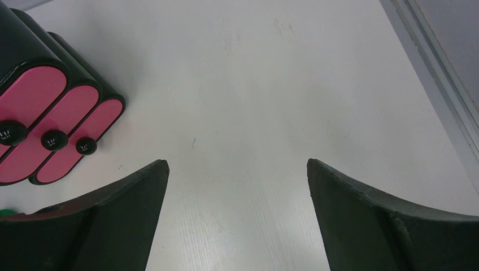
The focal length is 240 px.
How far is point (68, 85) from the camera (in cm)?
31.4
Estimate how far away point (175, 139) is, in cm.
40.9
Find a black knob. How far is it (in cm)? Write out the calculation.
Pixel: (14, 132)
Endpoints: (13, 120), (13, 145)
Size in pixels = 145 − 120 = 25 px
Real size ≈ 2.8 cm
Depth = focal length × real size ÷ size in pixels = 240 × 2.8 ÷ 25 = 26.9 cm
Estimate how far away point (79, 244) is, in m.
0.07
